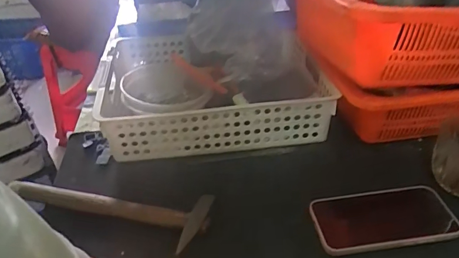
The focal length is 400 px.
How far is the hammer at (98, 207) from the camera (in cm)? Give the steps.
Opposite edges: (7, 185), (214, 200)
Actual size across the view ≈ 26.1 cm
Size in the image = sqrt((214 - 7)^2 + (200 - 185)^2) = 208 px
Depth = focal length * actual size / size in the image = 400 * 26.1 / 208 = 50.2 cm
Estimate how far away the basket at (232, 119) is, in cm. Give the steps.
Opposite edges: (94, 103), (340, 94)
Actual size across the view ≈ 41.0 cm
Size in the image = sqrt((340 - 94)^2 + (103 - 94)^2) = 246 px
Depth = focal length * actual size / size in the image = 400 * 41.0 / 246 = 66.7 cm
